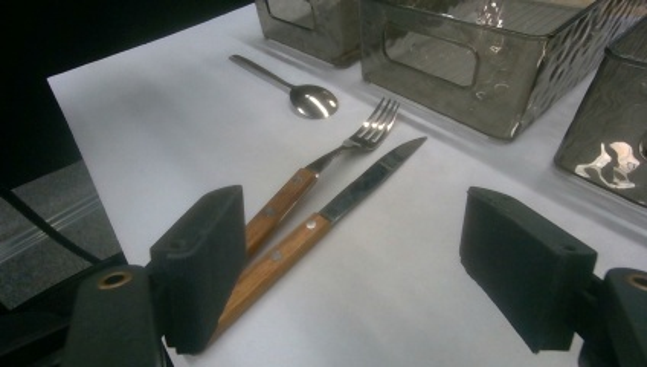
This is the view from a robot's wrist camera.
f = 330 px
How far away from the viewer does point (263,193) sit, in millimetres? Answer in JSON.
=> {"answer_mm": 232}
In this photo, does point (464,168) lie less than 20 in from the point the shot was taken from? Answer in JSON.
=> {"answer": true}
